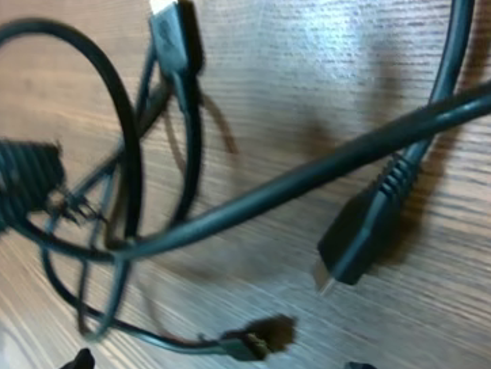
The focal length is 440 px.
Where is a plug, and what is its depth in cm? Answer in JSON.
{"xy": [357, 239], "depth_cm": 13.8}
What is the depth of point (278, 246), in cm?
18.1
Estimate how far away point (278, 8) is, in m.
0.171
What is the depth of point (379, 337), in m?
0.151
